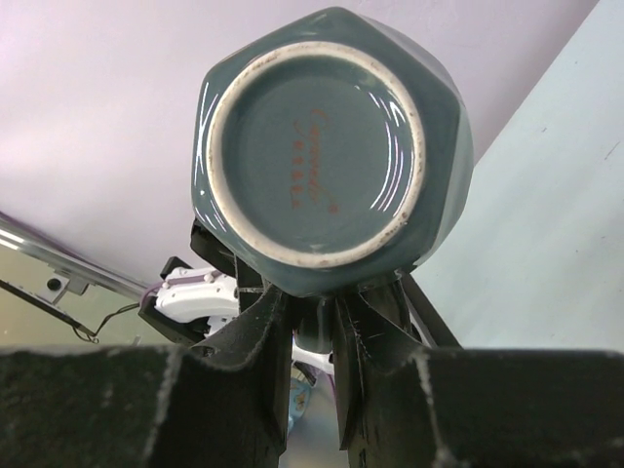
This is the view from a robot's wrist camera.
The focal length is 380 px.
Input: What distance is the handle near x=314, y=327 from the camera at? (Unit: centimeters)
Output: 12.5
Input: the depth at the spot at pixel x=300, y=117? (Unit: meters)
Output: 0.080
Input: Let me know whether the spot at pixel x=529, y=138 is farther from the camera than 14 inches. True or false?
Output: true
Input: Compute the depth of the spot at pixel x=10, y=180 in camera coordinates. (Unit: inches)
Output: 26.9
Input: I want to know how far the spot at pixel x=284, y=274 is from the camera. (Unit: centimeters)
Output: 8.6
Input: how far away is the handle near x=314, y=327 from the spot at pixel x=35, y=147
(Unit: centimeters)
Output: 75.7
